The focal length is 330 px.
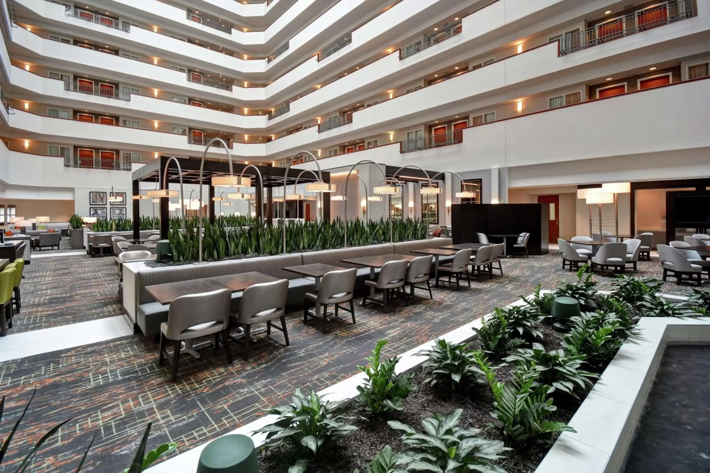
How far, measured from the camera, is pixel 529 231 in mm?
11594

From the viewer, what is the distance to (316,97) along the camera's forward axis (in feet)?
67.3

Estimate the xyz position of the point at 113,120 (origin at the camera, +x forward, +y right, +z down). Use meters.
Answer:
(20.45, -14.74, -7.13)

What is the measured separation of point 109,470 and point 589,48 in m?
14.7

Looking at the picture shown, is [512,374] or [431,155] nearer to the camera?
[512,374]

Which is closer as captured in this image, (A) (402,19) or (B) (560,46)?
(B) (560,46)

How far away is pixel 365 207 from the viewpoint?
14.7m

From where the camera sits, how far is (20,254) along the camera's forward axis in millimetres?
8180

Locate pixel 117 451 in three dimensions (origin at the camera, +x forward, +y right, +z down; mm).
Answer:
(2201, -1560, 1415)

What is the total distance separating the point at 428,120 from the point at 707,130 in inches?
385

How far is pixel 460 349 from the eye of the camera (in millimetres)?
2719

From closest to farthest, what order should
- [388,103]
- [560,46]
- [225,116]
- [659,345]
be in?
[659,345] < [560,46] < [388,103] < [225,116]

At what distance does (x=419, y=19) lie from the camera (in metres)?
15.4

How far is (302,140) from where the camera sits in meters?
21.6

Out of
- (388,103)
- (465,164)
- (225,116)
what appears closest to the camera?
(465,164)

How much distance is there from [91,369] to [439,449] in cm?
355

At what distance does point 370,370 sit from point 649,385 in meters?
2.46

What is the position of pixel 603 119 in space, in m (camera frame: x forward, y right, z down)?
(10.34, 7.68, -3.62)

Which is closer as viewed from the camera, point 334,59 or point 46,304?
point 46,304

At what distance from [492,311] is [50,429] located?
4.94m

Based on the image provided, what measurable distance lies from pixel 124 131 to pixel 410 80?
16312 mm

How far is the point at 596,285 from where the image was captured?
6.33 metres

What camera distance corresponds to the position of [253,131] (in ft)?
82.3
